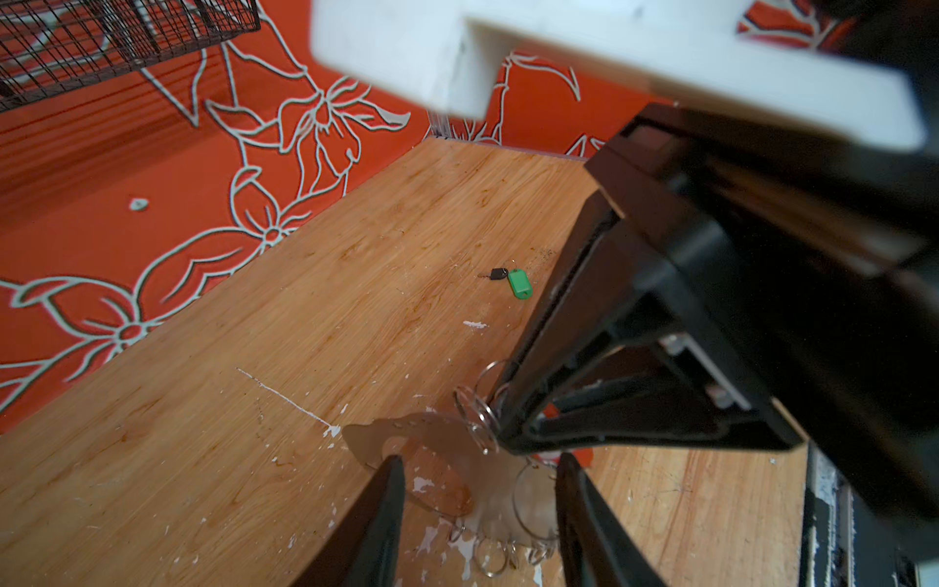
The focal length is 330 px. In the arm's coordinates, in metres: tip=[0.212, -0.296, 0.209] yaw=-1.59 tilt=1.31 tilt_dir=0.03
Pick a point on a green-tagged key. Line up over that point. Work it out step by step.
Green-tagged key: pixel (520, 284)
Spot straight below the gripper: (524, 585)
Error right in the image ≈ 0.026 m
Error up in the image ≈ 0.266 m
Image right, in the arm's axes = (cos(yaw), sin(yaw)) = (cos(-1.59), sin(-1.59)) = (-0.019, -1.000)
Image up, in the arm's axes = (-sin(yaw), cos(yaw)) = (1.000, -0.019)
Move = error right × image right + error up × image up = 0.026 × (-0.019, -1.000) + 0.266 × (1.000, -0.019) = (0.266, -0.031) m
Target = tip + move = (0.212, -0.296) + (0.266, -0.031) = (0.478, -0.327) m
Distance to move = √(0.266² + (-0.031)²) = 0.268 m
Lined up before moving (within 0.02 m)? 0.268 ≥ 0.02, so no
